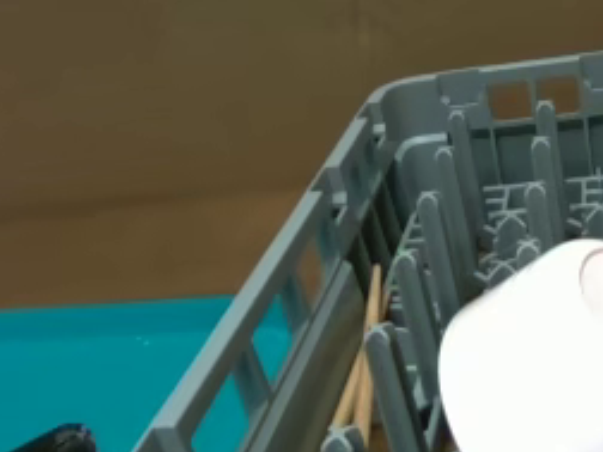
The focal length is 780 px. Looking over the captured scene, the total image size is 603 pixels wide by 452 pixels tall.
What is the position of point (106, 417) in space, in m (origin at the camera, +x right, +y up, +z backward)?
(-0.099, -0.101, -0.448)

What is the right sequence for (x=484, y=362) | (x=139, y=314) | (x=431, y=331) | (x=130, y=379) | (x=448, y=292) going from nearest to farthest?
(x=484, y=362) < (x=431, y=331) < (x=448, y=292) < (x=130, y=379) < (x=139, y=314)

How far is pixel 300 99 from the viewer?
0.631 metres

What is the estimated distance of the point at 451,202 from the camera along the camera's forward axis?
451 mm

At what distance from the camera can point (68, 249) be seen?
67.4 cm

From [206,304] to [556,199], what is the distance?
0.731 feet

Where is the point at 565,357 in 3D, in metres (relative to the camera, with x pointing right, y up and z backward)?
(0.074, -0.037, -0.211)

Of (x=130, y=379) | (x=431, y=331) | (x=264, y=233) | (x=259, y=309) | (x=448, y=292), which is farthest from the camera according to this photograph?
(x=264, y=233)

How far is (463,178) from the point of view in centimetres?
50.1

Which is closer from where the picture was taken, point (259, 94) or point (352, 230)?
point (352, 230)

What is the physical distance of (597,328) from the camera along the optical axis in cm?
21.4

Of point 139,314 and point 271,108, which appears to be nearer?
point 139,314

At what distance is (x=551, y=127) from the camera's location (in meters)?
0.484

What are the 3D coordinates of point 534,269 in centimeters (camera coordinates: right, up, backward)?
(7.6, -1.4, -24.6)

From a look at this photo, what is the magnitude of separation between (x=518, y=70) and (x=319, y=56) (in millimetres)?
183

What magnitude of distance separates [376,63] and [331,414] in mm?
323

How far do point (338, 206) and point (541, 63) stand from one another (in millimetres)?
172

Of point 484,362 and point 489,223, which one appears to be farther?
point 489,223

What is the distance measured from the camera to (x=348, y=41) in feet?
1.957

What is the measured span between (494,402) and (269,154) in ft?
1.539

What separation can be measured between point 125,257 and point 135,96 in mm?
135

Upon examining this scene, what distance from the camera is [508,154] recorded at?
505 millimetres

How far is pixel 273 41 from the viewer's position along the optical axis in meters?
0.615
